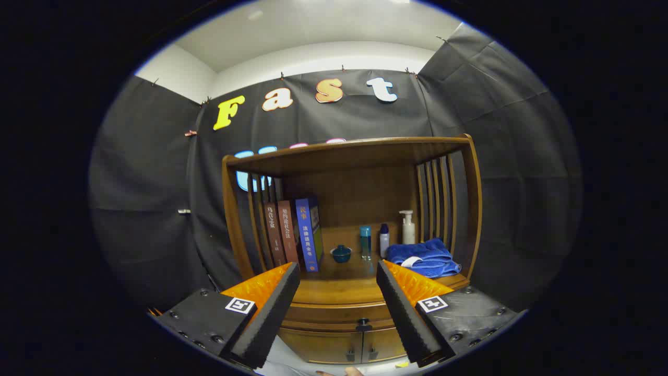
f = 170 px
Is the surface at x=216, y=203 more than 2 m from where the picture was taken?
No.
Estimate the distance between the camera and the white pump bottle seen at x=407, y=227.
I'd say 0.542 m.
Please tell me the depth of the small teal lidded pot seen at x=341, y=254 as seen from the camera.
0.534 m, roughly.
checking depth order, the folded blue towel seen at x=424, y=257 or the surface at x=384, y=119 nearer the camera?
The folded blue towel seen at x=424, y=257 sits closer.
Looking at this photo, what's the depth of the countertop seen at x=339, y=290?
Estimated at 0.350 m.
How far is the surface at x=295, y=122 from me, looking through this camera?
That's 0.863 m.
